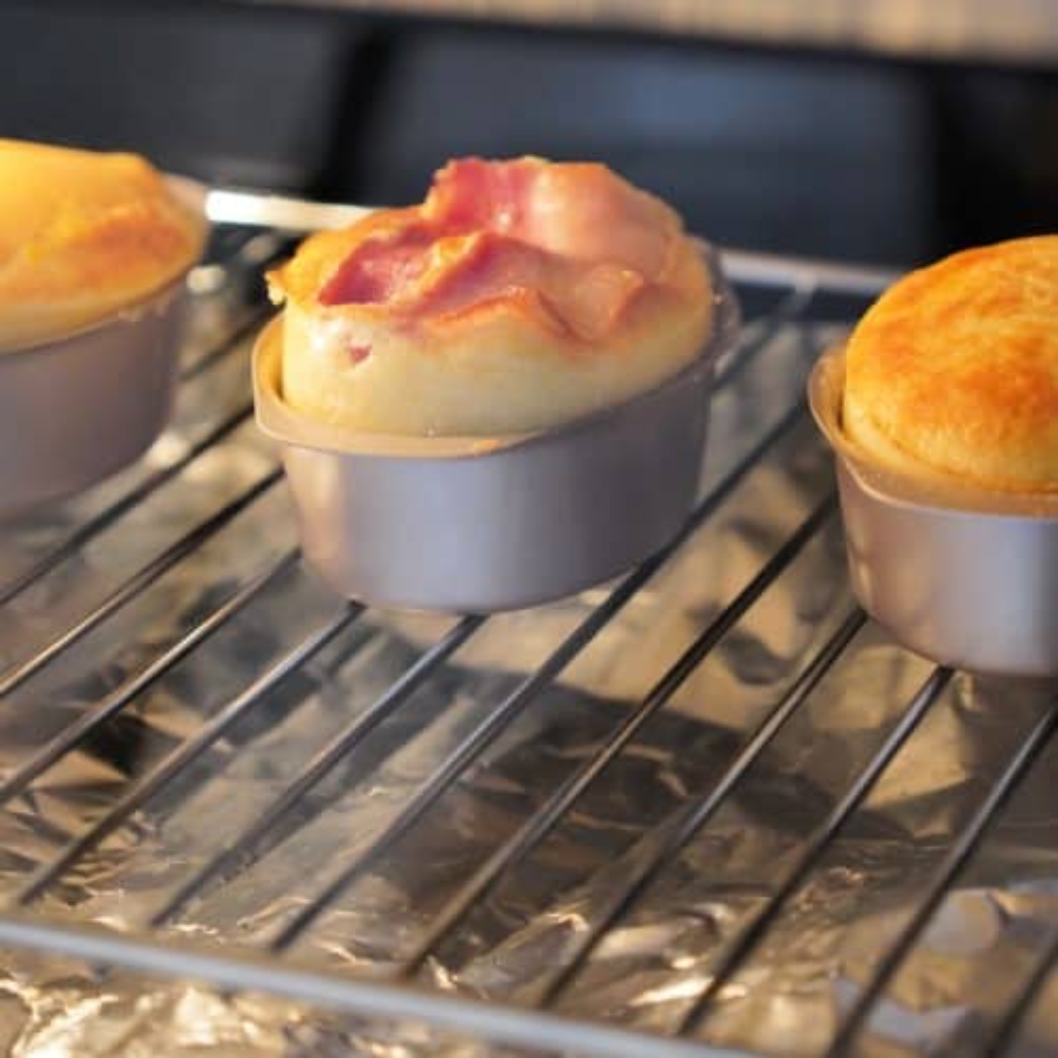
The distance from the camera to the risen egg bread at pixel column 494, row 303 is 0.723 m.
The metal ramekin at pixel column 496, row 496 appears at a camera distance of 0.730 m.
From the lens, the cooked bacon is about 0.737 m away.
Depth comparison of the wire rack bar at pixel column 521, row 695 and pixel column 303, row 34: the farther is pixel column 303, row 34.
